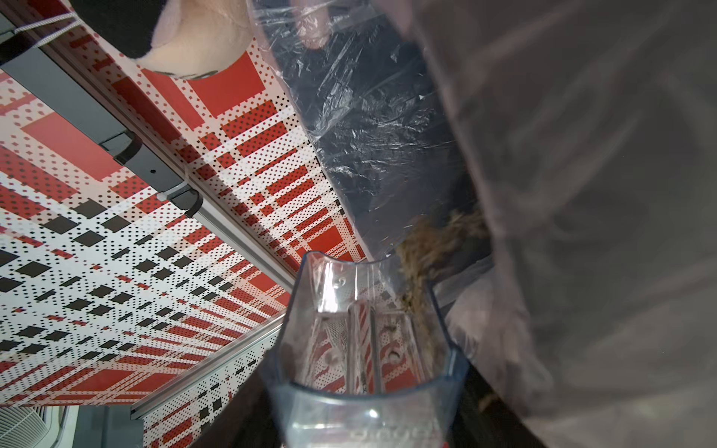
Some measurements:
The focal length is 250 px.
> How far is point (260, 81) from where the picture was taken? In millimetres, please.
It's 315mm away.
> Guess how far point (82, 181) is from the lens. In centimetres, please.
Estimated at 27.9cm.
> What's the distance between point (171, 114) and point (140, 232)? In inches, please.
Just about 6.7in.
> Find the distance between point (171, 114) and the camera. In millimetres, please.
It's roughly 287mm from the lens.
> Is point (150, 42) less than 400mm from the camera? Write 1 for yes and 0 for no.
1
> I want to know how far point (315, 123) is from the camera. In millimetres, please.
Its depth is about 219mm.
